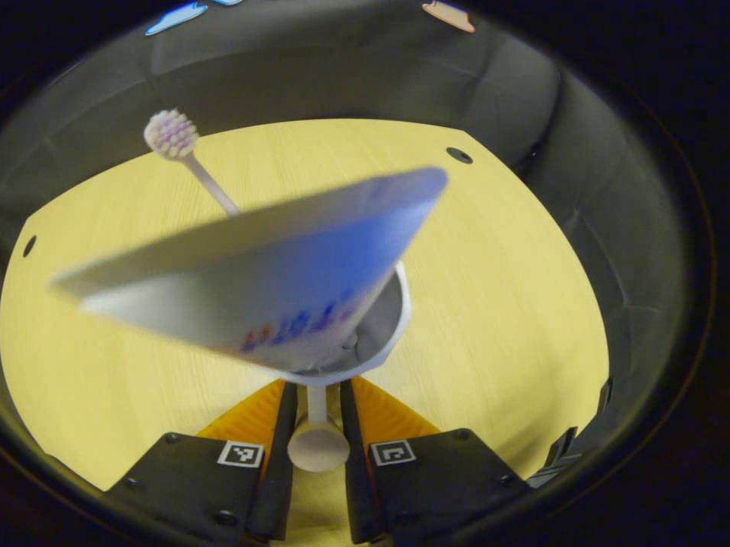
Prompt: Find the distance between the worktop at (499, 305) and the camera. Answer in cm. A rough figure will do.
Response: 25

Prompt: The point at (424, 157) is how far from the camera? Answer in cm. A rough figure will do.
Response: 36

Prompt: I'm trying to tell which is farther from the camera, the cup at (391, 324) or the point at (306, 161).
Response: point at (306, 161)

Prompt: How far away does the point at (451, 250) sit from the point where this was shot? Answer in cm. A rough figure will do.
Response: 27

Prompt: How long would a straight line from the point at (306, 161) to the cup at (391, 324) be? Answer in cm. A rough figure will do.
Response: 29

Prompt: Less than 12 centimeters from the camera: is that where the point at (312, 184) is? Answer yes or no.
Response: No

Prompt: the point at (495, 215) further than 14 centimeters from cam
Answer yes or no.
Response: Yes

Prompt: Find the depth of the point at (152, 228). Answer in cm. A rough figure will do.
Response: 20

